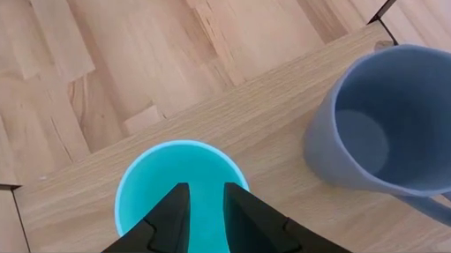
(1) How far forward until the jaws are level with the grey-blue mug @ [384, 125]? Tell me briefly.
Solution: 13.4 centimeters or so.
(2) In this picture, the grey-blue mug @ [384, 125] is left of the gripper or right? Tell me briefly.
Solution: Right, judging by the image.
